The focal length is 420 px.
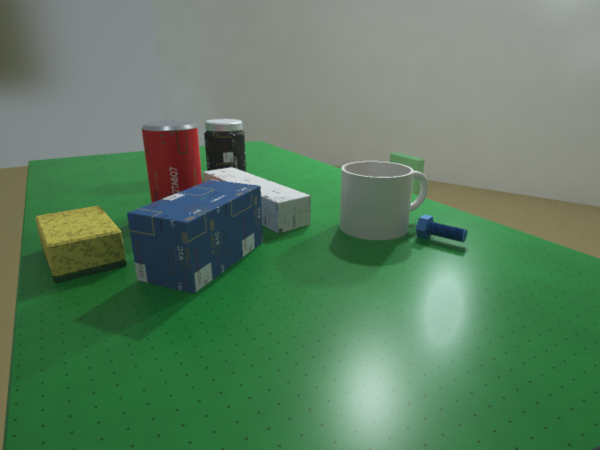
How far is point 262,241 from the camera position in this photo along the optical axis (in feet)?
1.604

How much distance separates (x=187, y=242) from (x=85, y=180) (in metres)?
0.484

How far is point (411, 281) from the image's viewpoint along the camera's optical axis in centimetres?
39.6

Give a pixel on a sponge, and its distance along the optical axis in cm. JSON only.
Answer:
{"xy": [80, 243], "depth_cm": 39.9}

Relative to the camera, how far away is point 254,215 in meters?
0.457

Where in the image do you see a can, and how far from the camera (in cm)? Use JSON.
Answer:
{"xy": [171, 157], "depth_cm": 51.3}

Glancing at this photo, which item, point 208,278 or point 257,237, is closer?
point 208,278

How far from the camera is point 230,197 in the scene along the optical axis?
41.8cm

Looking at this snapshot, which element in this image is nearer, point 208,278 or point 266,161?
point 208,278

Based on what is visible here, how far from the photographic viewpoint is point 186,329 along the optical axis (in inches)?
12.86

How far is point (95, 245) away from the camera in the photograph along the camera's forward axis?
40.7 cm

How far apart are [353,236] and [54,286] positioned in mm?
311

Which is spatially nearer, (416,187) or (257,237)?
(257,237)

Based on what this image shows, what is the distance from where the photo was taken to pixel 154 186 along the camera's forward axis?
53.1cm

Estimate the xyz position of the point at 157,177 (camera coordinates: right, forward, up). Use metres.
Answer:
(-0.175, 0.523, 0.059)

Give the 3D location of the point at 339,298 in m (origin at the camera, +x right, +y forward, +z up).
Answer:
(0.035, 0.368, -0.065)

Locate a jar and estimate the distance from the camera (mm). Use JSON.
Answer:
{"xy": [225, 145], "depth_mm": 700}

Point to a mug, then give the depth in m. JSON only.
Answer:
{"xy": [378, 199], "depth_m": 0.473}

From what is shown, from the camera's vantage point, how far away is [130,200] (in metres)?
0.638

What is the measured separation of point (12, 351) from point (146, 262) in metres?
0.118

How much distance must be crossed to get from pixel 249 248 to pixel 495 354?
263mm
